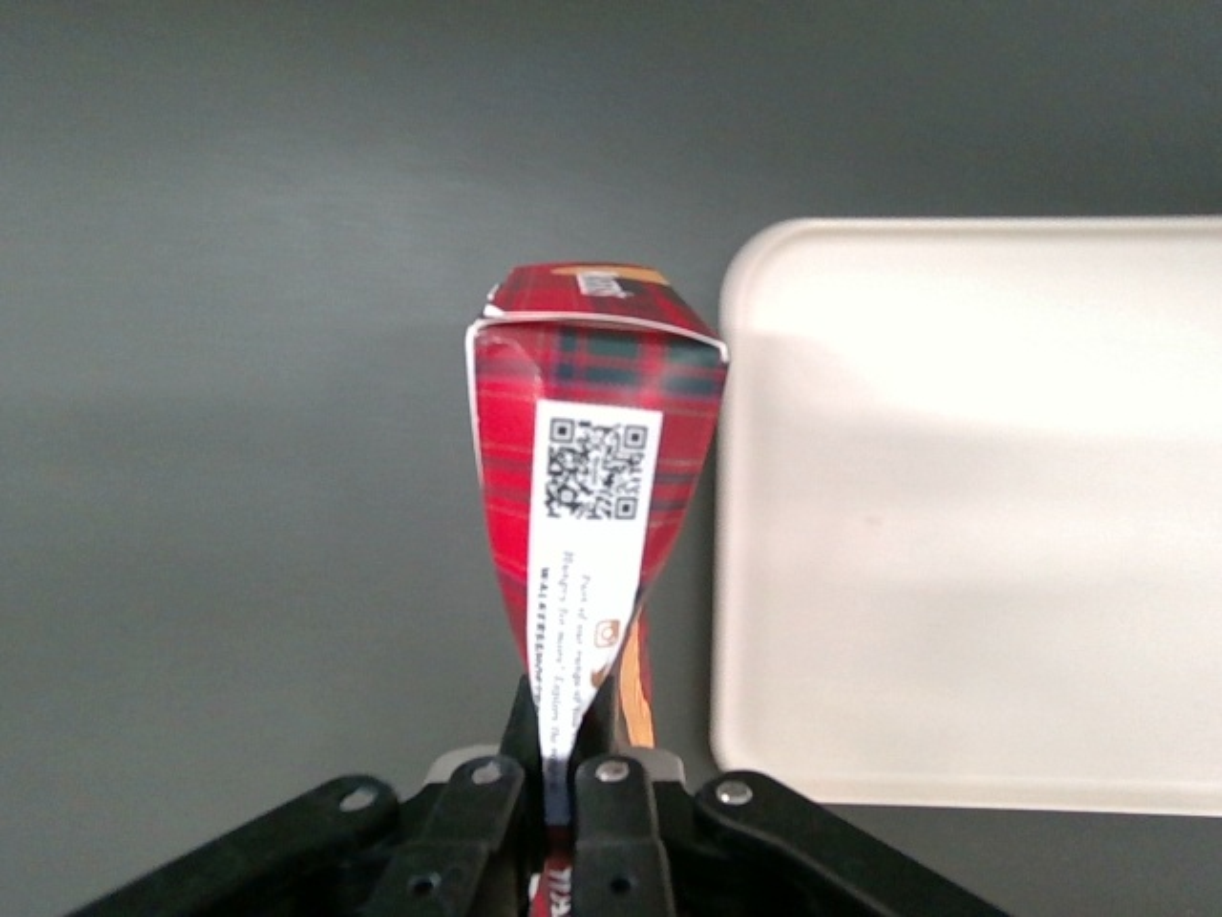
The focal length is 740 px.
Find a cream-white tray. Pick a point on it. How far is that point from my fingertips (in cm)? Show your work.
Where the fingertips would meet: pixel (561, 705), depth ≈ 16.3 cm
Cream-white tray: pixel (969, 486), depth ≈ 32.8 cm
Ahead = object depth - fingertip depth = 32.8 - 16.3 = 16.5 cm
Right of the fingertips ≈ 16.9 cm
Down from the fingertips ≈ -4.5 cm
Straight-line distance = √(ahead² + right² + down²) = √(16.5² + 16.9² + (-4.5)²) = 24.0 cm
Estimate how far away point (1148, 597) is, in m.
0.334
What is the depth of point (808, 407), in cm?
32.5
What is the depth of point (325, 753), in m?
0.373
